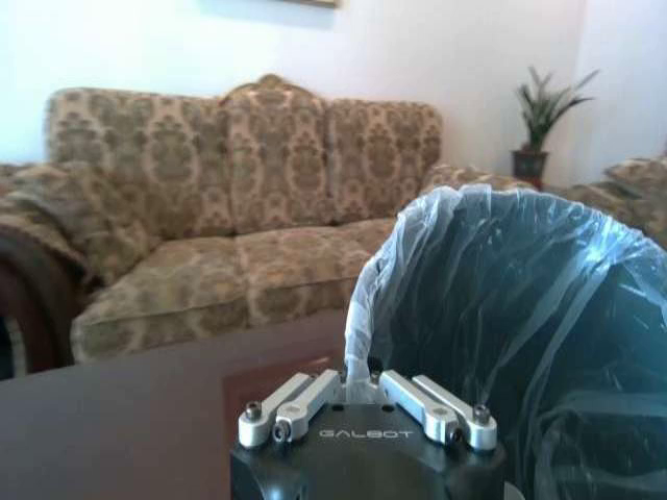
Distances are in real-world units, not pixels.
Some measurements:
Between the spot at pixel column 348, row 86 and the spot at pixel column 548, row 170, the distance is 6.3 ft.
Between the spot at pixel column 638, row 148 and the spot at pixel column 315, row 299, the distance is 9.2 ft.
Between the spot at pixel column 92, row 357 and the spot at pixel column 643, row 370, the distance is 4.1 ft.
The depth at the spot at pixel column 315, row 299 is 4.2 ft.
